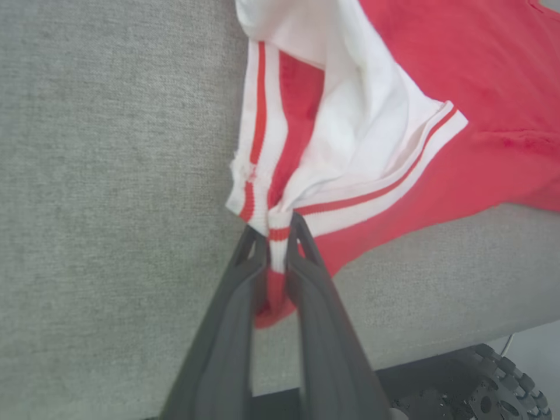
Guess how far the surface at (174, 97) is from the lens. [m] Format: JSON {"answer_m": 0.143}
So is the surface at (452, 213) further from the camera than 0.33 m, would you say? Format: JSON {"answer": false}
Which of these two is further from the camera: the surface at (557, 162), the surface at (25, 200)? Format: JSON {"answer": "surface at (557, 162)"}
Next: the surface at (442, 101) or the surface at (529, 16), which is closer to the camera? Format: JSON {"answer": "surface at (442, 101)"}
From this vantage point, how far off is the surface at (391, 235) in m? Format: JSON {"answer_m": 0.170}
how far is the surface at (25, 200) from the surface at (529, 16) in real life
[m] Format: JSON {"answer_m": 0.360}
